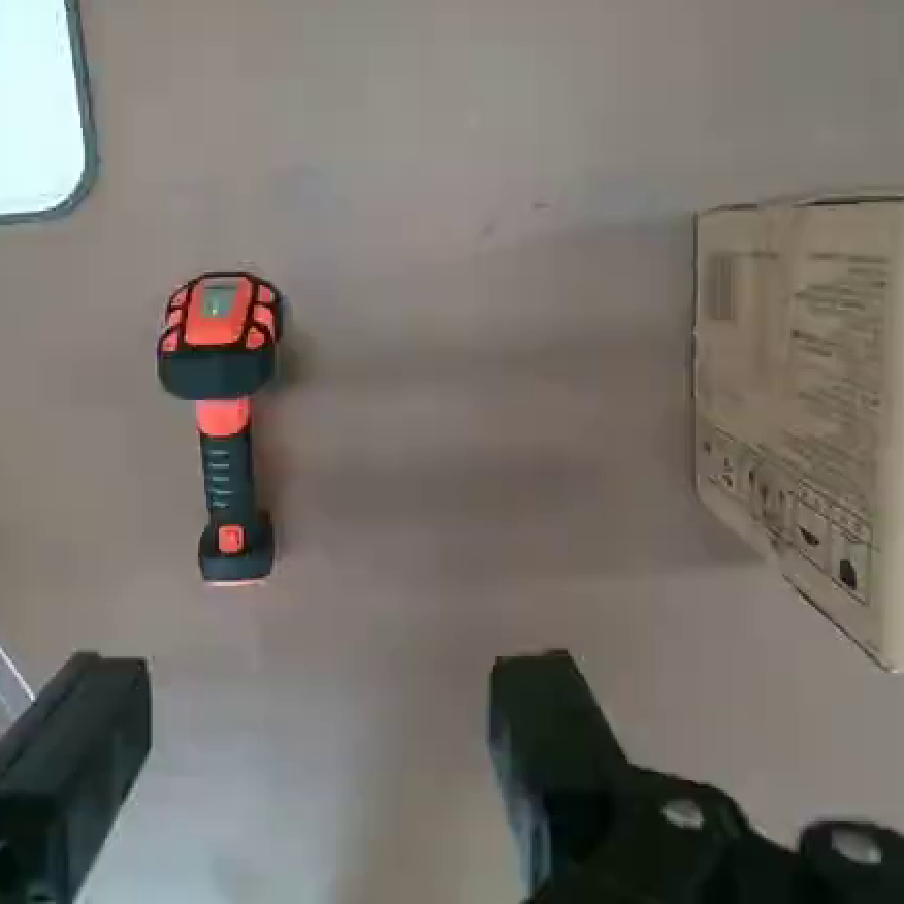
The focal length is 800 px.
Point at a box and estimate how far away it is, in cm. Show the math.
Pixel: (861, 320)
Endpoints: (861, 195), (861, 644)
Size in the image = 644 - 195 = 449 px
Actual size ~ 19.9 cm
Depth = focal length * actual size / size in the image = 800 * 19.9 / 449 = 35.5 cm
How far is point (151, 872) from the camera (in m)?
0.657
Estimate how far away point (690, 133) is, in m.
0.512
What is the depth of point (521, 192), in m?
0.523
